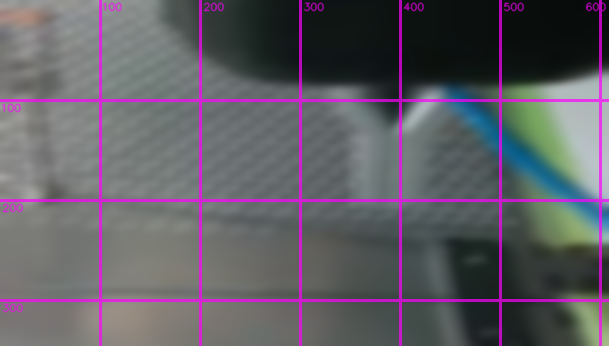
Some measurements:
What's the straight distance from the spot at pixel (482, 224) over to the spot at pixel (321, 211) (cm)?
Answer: around 12.7 centimetres
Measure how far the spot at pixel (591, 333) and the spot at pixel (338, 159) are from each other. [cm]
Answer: around 22.9 centimetres
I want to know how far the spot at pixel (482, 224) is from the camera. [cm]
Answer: around 64.3 centimetres
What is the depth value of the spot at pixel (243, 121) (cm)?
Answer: around 67.7 centimetres
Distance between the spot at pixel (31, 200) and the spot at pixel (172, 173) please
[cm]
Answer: around 10.2 centimetres
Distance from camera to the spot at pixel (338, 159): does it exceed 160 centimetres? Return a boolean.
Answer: false
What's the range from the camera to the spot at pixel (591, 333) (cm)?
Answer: around 59.0 centimetres
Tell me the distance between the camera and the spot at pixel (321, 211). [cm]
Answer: around 62.8 centimetres
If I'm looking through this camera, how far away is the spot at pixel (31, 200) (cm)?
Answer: around 59.4 centimetres
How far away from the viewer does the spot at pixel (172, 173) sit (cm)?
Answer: around 63.0 centimetres
